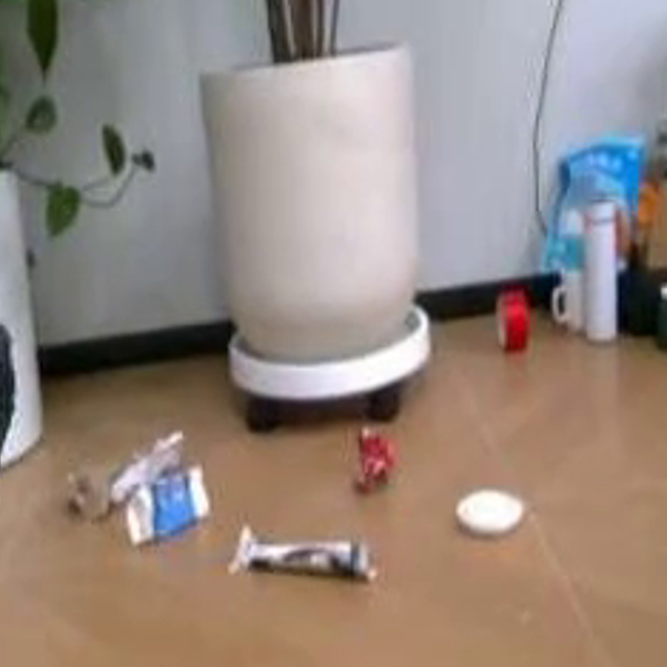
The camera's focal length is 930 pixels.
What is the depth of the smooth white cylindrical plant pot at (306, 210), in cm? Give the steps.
Actual size ≈ 35.1 cm
Edges: (220, 222), (415, 196)
Size in the image = √((415 - 220)² + (222 - 196)²) = 197 px
Distance from the camera = focal length × actual size / size in the image = 930 × 35.1 / 197 = 165.7 cm
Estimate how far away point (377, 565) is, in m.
1.27
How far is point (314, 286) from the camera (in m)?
1.61
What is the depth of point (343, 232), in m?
1.60
